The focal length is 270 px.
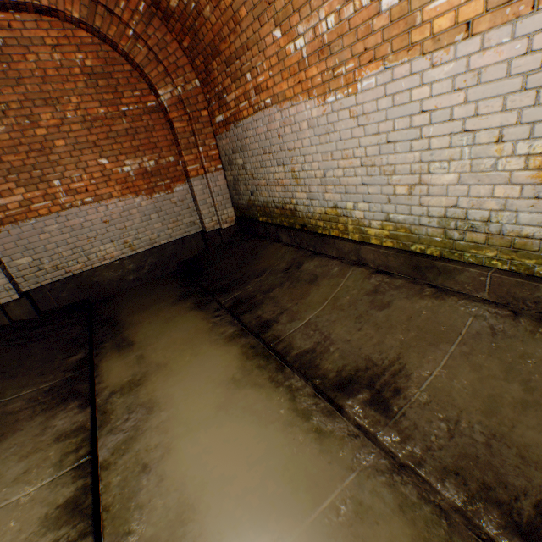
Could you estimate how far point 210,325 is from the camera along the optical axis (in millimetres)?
3516

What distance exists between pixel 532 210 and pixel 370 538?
222 cm

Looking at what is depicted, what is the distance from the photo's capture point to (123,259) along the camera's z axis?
507 cm

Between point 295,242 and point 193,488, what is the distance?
123 inches

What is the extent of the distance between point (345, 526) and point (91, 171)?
5531 mm

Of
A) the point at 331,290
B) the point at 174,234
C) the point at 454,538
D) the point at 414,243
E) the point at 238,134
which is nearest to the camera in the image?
the point at 454,538

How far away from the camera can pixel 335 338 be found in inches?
102

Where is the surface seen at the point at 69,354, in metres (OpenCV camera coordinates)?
(-2.47, 1.02, 3.32)

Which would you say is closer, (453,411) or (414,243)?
(453,411)

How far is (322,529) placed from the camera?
4.86 feet

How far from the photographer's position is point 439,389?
74.3 inches

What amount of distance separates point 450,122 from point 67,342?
4774 millimetres

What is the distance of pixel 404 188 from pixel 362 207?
54 cm

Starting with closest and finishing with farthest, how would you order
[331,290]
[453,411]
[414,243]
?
1. [453,411]
2. [414,243]
3. [331,290]

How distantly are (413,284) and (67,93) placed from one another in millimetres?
5538

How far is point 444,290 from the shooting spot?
2.40m

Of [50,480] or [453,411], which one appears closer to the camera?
[453,411]

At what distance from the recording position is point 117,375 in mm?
2992

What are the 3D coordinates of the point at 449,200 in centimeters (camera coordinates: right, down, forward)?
(146, -58, 222)

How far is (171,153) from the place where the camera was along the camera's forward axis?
5145 millimetres

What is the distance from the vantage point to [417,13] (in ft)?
6.19

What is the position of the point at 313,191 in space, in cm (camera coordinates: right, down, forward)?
(55, -103, 352)

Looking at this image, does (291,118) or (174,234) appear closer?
(291,118)
